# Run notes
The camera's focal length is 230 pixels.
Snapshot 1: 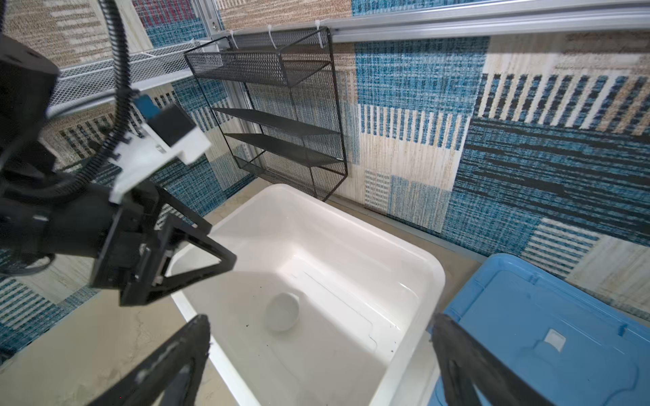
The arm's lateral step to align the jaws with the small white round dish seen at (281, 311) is 0.071 metres to the left.
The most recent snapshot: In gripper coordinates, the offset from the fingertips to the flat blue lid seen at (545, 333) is 0.341 metres to the right, 0.236 metres down and 0.157 metres forward.
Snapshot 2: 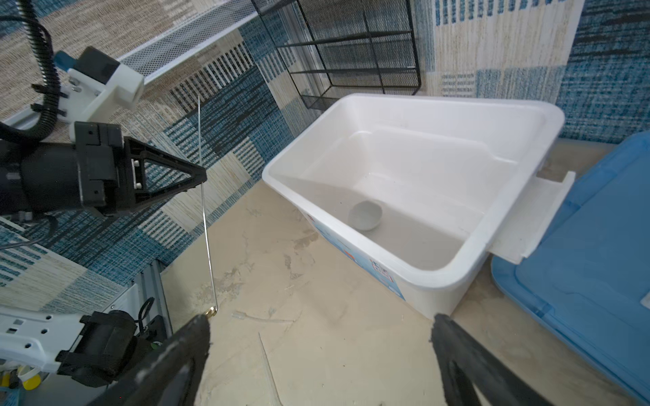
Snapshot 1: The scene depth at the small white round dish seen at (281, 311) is 0.431 metres.
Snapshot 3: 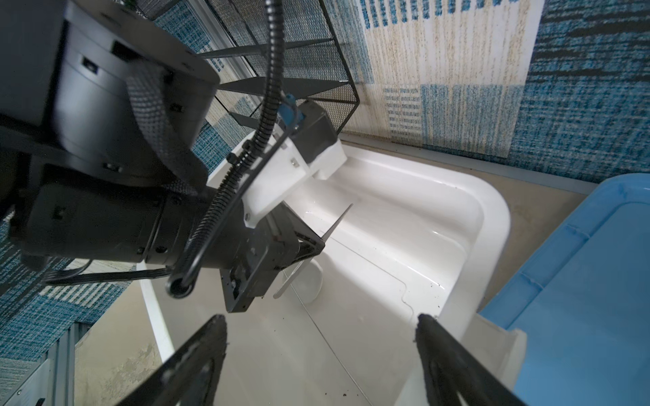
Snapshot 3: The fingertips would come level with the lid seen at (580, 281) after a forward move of 0.106 metres.
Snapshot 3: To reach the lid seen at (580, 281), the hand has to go right.
